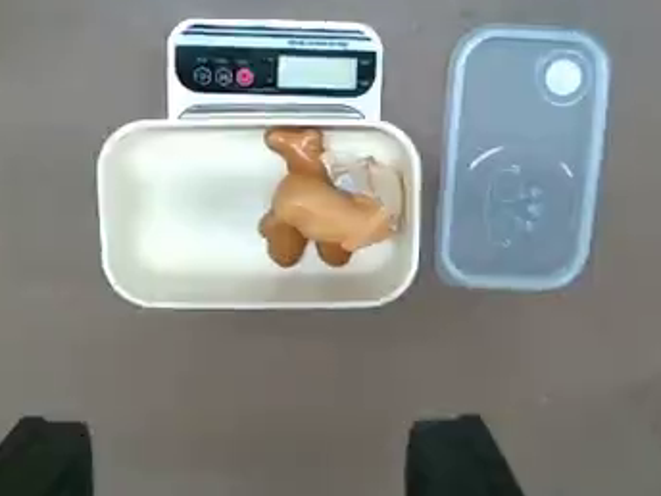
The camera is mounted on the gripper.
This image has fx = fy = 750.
Operator: Which horizontal direction does the lid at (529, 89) take toward the scale at (229, 66) in this image, right or left?
Robot: left
Operator: With the gripper fingers opening to 0.06m, is the lid too wide to fit between them? (yes/no)
Robot: Yes
